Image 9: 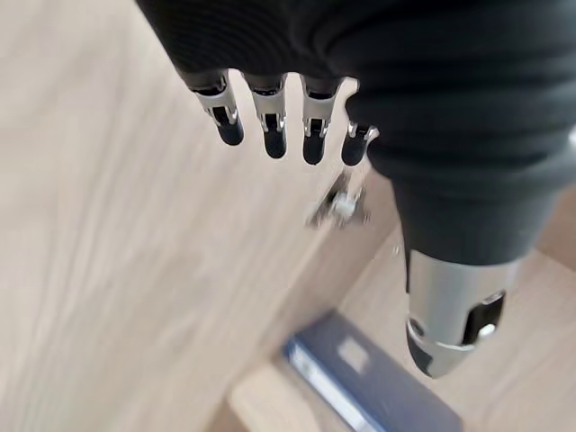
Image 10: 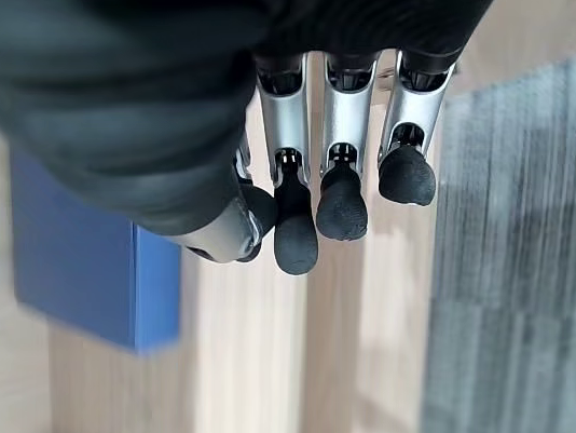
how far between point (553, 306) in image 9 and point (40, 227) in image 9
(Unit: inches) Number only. 26.4
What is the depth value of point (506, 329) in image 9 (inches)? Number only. 19.9
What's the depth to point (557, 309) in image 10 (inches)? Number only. 21.4
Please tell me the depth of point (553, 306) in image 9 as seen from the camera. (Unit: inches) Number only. 18.9
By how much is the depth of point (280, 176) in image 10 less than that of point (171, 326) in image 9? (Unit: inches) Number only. 4.1
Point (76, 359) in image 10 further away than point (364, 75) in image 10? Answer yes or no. Yes.
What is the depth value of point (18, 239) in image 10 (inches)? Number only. 13.1
